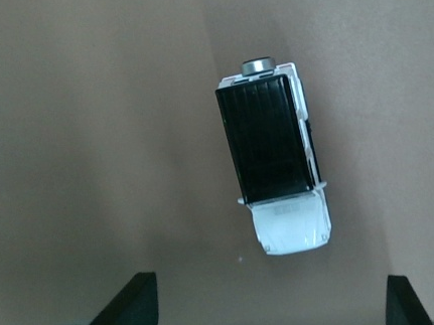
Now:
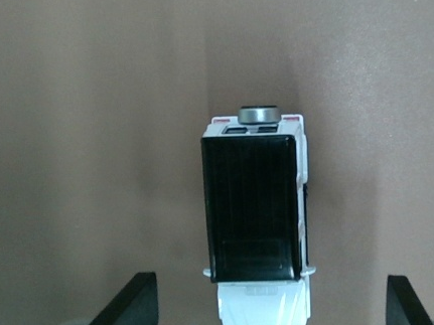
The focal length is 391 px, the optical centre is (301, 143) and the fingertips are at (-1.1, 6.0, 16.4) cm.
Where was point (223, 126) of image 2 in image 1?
[230, 81]
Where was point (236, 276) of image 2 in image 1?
[262, 195]
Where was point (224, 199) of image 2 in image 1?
[241, 136]
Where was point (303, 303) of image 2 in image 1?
[322, 215]
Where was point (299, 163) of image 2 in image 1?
[296, 99]
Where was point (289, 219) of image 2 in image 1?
[296, 141]
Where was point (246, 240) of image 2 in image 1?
[265, 166]
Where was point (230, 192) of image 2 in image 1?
[245, 129]
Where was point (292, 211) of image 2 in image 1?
[297, 136]
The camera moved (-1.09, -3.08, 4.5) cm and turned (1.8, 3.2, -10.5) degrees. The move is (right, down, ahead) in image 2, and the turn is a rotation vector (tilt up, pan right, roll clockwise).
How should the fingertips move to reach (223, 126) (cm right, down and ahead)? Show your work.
Match in image 1: (230, 81)
Lens distortion: small
With the camera's turn undone = (230, 81) rotated by (-1.8, -3.2, 10.5) degrees = (219, 79)
Parallax in y = 79 - 126 = -47 px
Pixels from centre = 79 - 143 = -64 px
Depth = (focal length × move down - pixels from centre × move ahead) / parallax = (391 × (-3.08) - (-64) × 4.5) / (-47) = (-1204.28 - (-288)) / (-47) = -916.28 / (-47) = 19.5 cm
Right of the camera = (x - centre x) × depth / focal length = (223 - 301) × 19.5 / 391 = -3.9 cm
Down from the camera = (y - centre y) × depth / focal length = (126 - 143) × 19.5 / 391 = -0.8 cm
From the fingertips = (right, down, depth) - fingertips = (-3.9, -0.8, 19.5) - (-1.1, 6.0, 16.4) = (-2.8, -6.8, 3.1) cm
Between the fingers? no
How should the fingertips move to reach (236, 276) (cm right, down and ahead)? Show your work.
Match in image 1: (262, 195)
Lens distortion: small
With the camera's turn undone = (262, 195) rotated by (-1.8, -3.2, 10.5) degrees = (230, 198)
Parallax in y = 198 - 276 = -78 px
Pixels from centre = 198 - 143 = 55 px
Depth = (focal length × move down - pixels from centre × move ahead) / parallax = (391 × (-3.08) - 55 × 4.5) / (-78) = (-1204.28 - 247.5) / (-78) = -1451.78 / (-78) = 18.6 cm
Right of the camera = (x - centre x) × depth / focal length = (236 - 301) × 18.6 / 391 = -3.1 cm
Down from the camera = (y - centre y) × depth / focal length = (276 - 143) × 18.6 / 391 = 6.3 cm
From the fingertips = (right, down, depth) - fingertips = (-3.1, 6.3, 18.6) - (-1.1, 6.0, 16.4) = (-2.0, 0.3, 2.2) cm
Between the fingers? no
